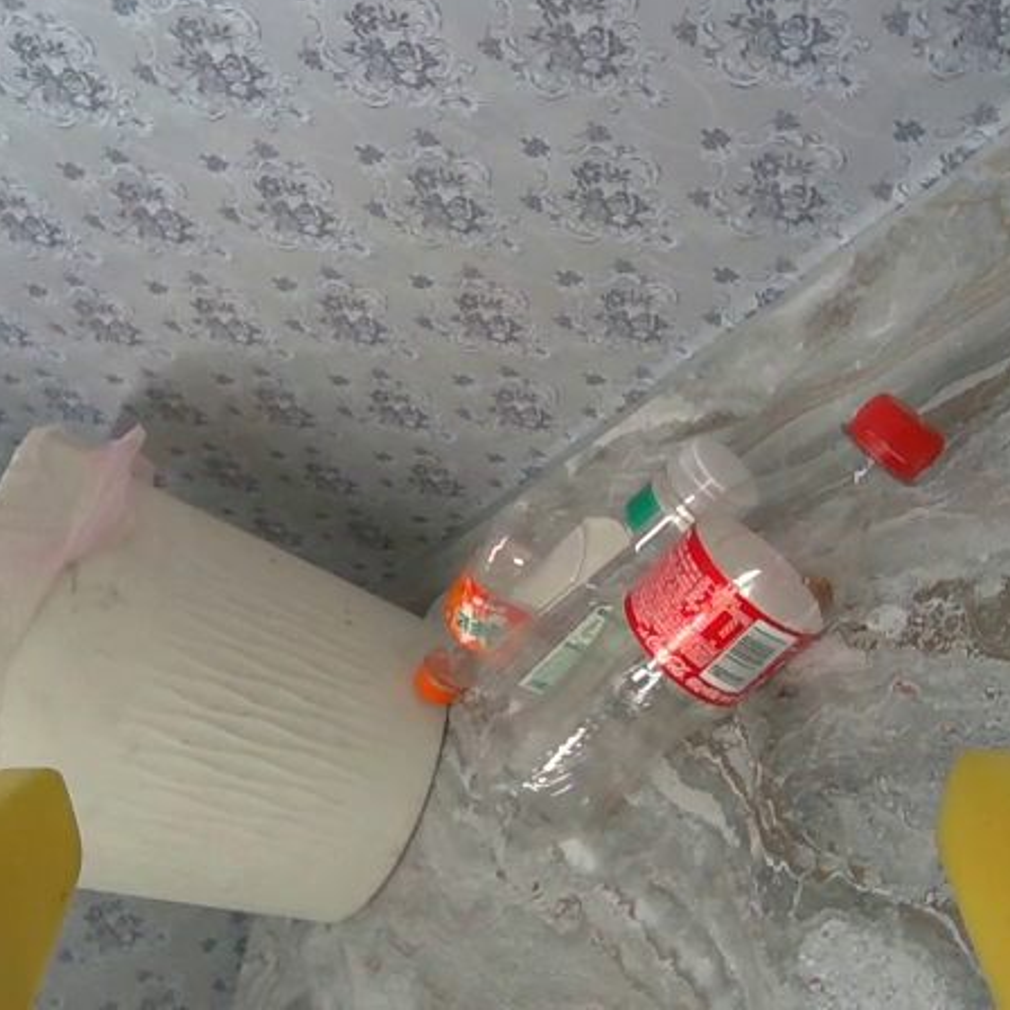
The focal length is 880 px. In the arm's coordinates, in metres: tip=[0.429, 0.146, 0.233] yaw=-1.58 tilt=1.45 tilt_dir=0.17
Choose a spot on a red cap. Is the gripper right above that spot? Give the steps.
Red cap: at (896, 436)
Where the gripper would land: right of the picture
Error right in the picture ≈ 0.002 m
Error up in the picture ≈ 0.189 m
Picture right, in the arm's axes = (cos(yaw), sin(yaw)) = (cos(-1.58), sin(-1.58)) = (-0.009, -1.000)
Picture up, in the arm's axes = (-sin(yaw), cos(yaw)) = (1.000, -0.009)
Move = error right * picture right + error up * picture up = 0.002 * (-0.009, -1.000) + 0.189 * (1.000, -0.009) = (0.189, -0.004) m
Goal = tip + move = (0.429, 0.146) + (0.189, -0.004) = (0.618, 0.142) m
Length of the move = sqrt(0.189^2 + (-0.004)^2) = 0.189 m
Lined up (within 0.02 m)? 0.189 >= 0.02, so no
